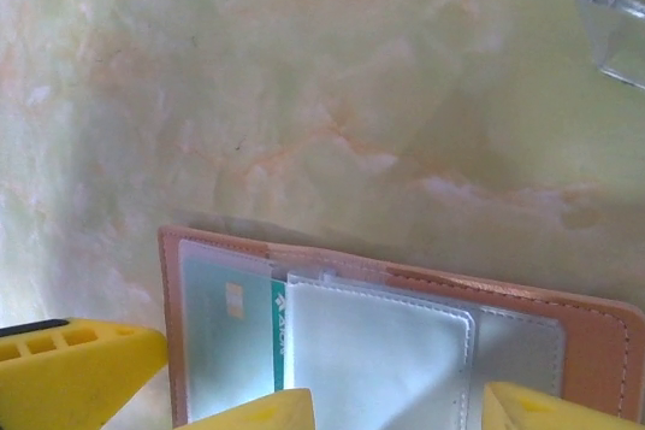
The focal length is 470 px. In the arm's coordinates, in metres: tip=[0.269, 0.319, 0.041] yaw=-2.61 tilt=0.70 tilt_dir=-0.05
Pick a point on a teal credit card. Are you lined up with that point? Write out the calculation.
Teal credit card: at (234, 304)
Going straight down, the gripper lands at: (453, 369)
Offset right in the image ≈ -0.077 m
Offset up in the image ≈ 0.007 m
Image right, in the arm's axes = (cos(yaw), sin(yaw)) = (cos(-2.61), sin(-2.61)) = (-0.862, -0.507)
Image up, in the arm's axes = (-sin(yaw), cos(yaw)) = (0.507, -0.862)
Move = offset right * image right + offset up * image up = -0.077 * (-0.862, -0.507) + 0.007 * (0.507, -0.862) = (0.070, 0.033) m
Target = tip + move = (0.269, 0.319) + (0.070, 0.033) = (0.339, 0.352) m
Length of the move = sqrt(0.070^2 + 0.033^2) = 0.077 m
Lined up (within 0.02 m)? 0.077 >= 0.02, so no
